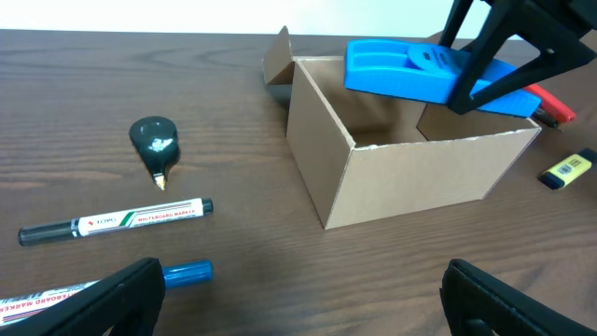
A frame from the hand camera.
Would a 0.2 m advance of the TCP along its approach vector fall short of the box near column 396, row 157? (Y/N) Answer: N
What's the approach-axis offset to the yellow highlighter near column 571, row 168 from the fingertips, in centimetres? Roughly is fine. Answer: 27
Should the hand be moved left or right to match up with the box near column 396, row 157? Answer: right
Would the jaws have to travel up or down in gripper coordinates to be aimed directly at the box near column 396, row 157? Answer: down
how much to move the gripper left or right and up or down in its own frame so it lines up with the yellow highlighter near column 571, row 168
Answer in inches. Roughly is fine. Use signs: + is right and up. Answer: 13, -4
